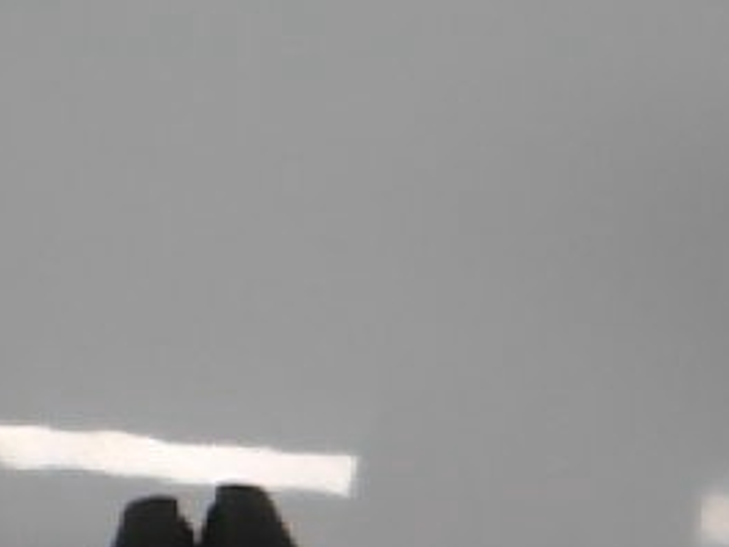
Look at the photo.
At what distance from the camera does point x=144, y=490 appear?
29.8 cm

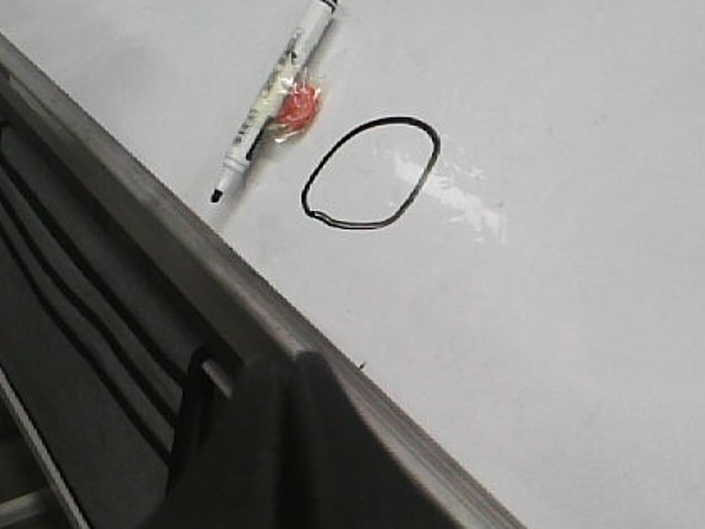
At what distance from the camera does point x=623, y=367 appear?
33.1 cm

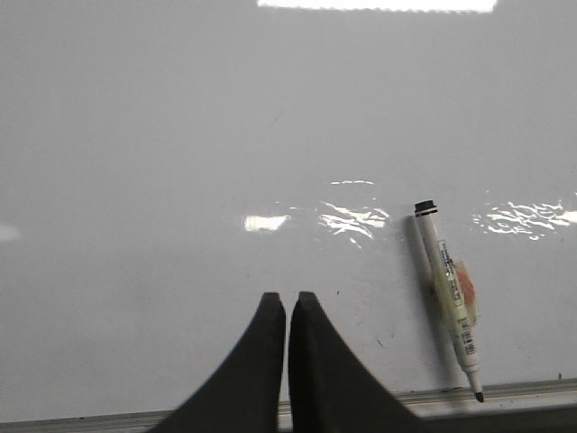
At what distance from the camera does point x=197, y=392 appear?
7.1 cm

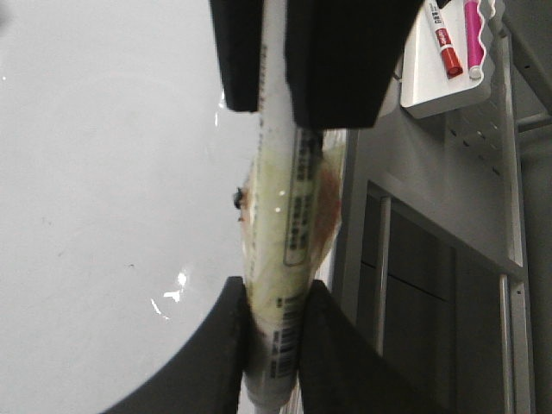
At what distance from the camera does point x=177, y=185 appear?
27.7 cm

